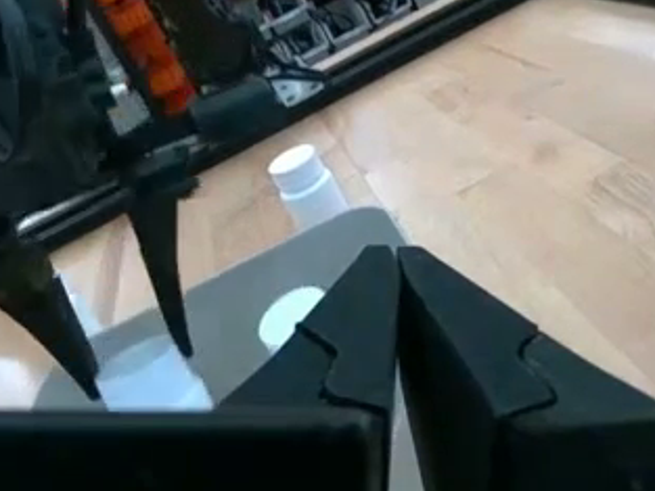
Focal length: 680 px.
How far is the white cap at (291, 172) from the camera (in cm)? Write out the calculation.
Real size ≈ 3.6 cm
Opposite edges: (274, 183), (319, 156)
Size in the image = sqrt((319 - 274)^2 + (183 - 156)^2) = 52 px
Distance = focal length * real size / size in the image = 680 * 3.6 / 52 = 47.1 cm
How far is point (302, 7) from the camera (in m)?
2.58
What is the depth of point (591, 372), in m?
0.06
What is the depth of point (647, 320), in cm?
30.6
